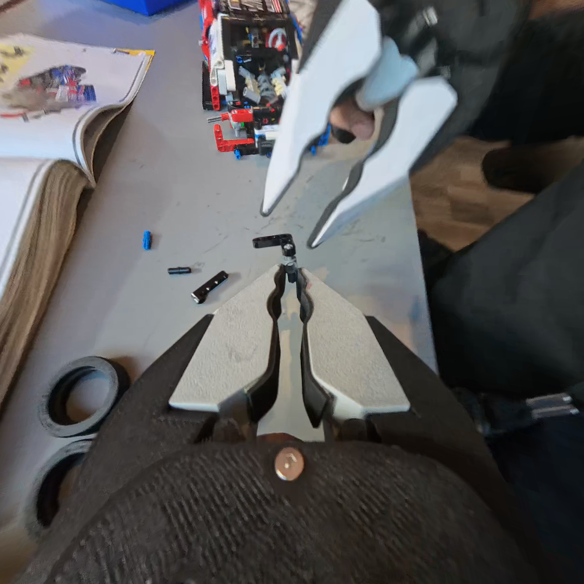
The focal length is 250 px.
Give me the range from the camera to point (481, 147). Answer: It's 145 cm away.
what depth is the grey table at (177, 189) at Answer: 23 cm, roughly.
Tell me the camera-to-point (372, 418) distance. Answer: It's roughly 6 cm from the lens.
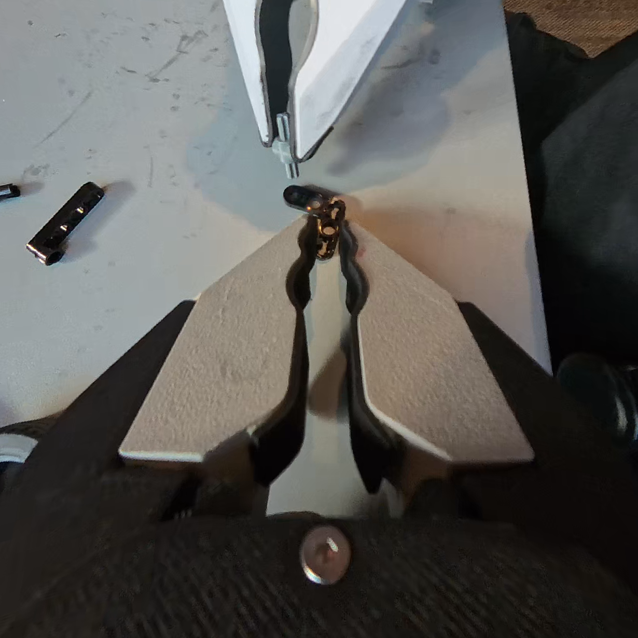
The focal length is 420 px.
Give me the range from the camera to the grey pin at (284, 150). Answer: It's 13 cm away.
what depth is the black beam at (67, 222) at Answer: 14 cm, roughly.
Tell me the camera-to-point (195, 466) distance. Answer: It's roughly 7 cm from the lens.
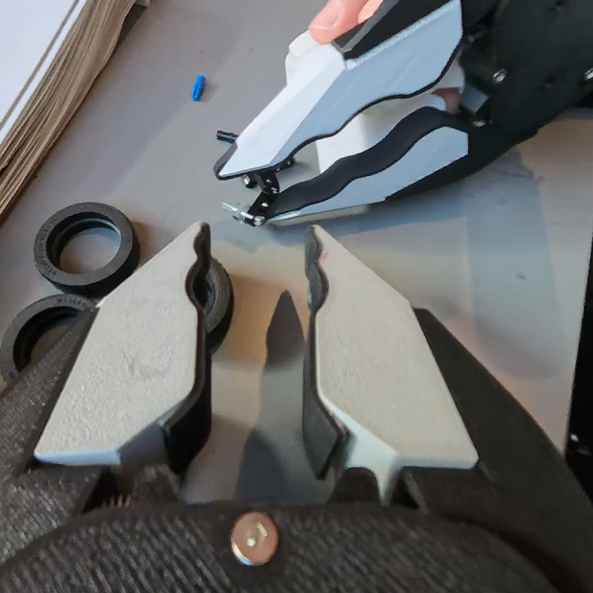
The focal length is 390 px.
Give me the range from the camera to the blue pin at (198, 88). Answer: It's 21 cm away.
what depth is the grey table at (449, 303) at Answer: 20 cm, roughly.
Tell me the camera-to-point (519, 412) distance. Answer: It's roughly 8 cm from the lens.
